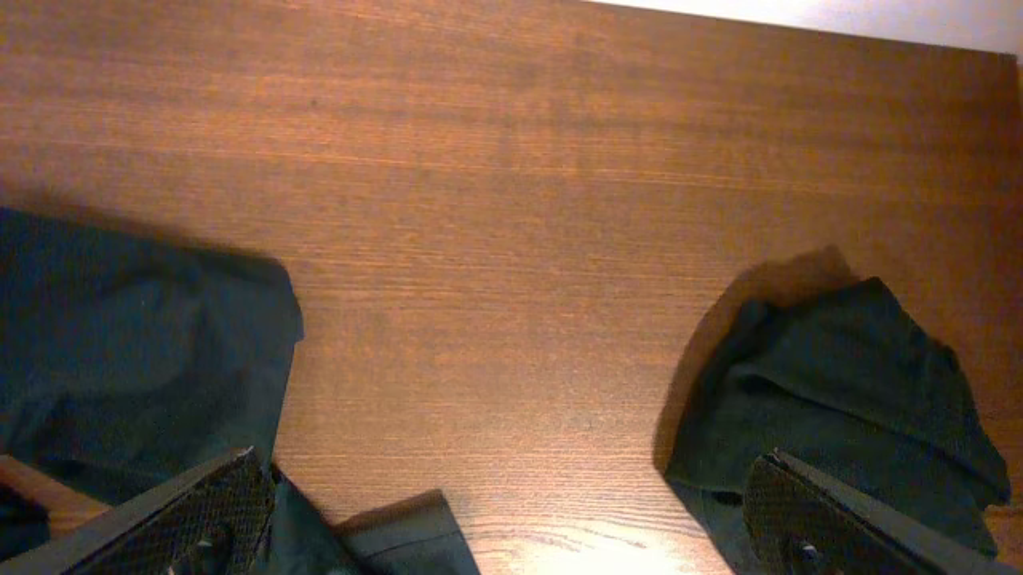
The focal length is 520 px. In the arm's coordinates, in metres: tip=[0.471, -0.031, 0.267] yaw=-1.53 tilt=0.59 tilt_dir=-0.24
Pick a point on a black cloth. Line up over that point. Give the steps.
Black cloth: at (151, 328)
Where the gripper would land: (437, 386)
Gap right in the image ≈ -0.185 m
Gap up in the image ≈ 0.038 m
Image right, in the arm's axes = (cos(yaw), sin(yaw)) = (cos(-1.53), sin(-1.53)) = (0.041, -0.999)
Image up, in the arm's axes = (-sin(yaw), cos(yaw)) = (0.999, 0.041)
Move = gap right × image right + gap up × image up = -0.185 × (0.041, -0.999) + 0.038 × (0.999, 0.041) = (0.030, 0.186) m
Target = tip + move = (0.471, -0.031) + (0.030, 0.186) = (0.501, 0.155) m
Distance to move = √(0.030² + 0.186²) = 0.188 m
Lined up already (within 0.02 m)? 0.188 ≥ 0.02, so no
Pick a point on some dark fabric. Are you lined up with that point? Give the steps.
Dark fabric: at (828, 384)
Where the gripper would land: (437, 386)
Gap right in the image ≈ 0.270 m
Gap up in the image ≈ 0.003 m
Image right, in the arm's axes = (cos(yaw), sin(yaw)) = (cos(-1.53), sin(-1.53)) = (0.041, -0.999)
Image up, in the arm's axes = (-sin(yaw), cos(yaw)) = (0.999, 0.041)
Move = gap right × image right + gap up × image up = 0.270 × (0.041, -0.999) + 0.003 × (0.999, 0.041) = (0.014, -0.270) m
Target = tip + move = (0.471, -0.031) + (0.014, -0.270) = (0.485, -0.301) m
Distance to move = √(0.014² + (-0.270)²) = 0.270 m
Lined up (within 0.02 m)? 0.270 ≥ 0.02, so no
